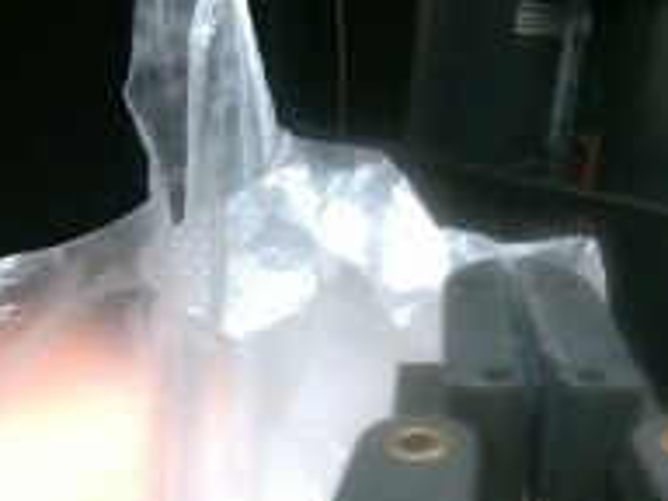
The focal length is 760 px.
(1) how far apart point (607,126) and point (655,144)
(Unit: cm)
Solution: Around 15.2 cm
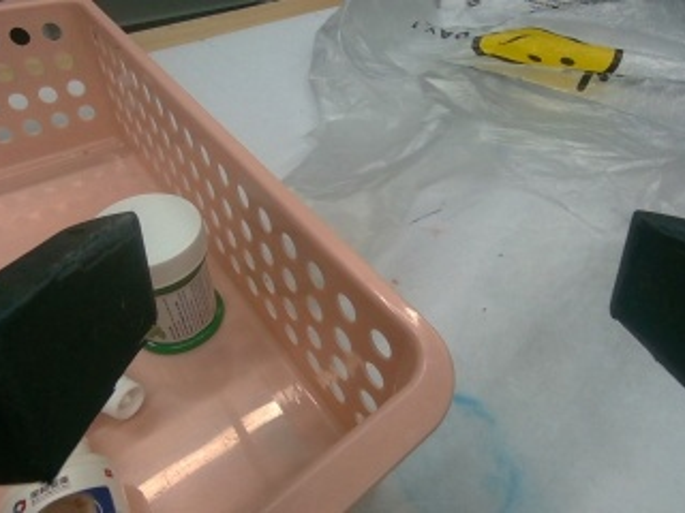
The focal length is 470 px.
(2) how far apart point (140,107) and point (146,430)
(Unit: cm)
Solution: Around 15.2 cm
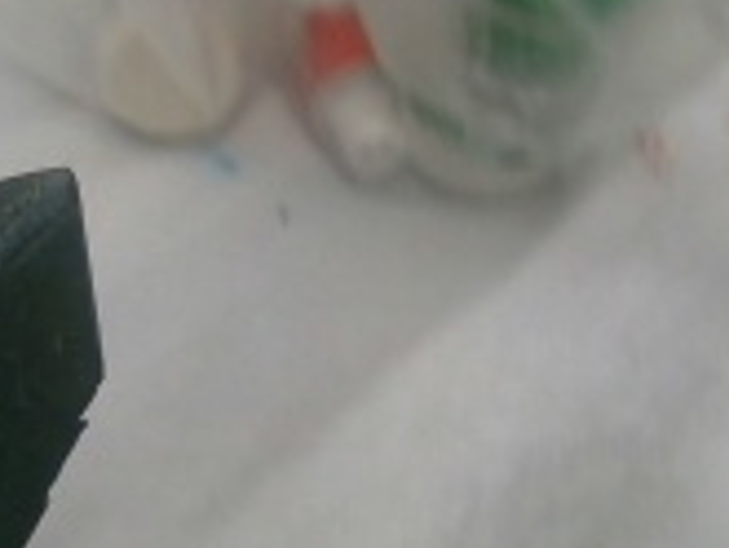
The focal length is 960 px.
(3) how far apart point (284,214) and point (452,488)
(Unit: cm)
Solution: Around 7.5 cm
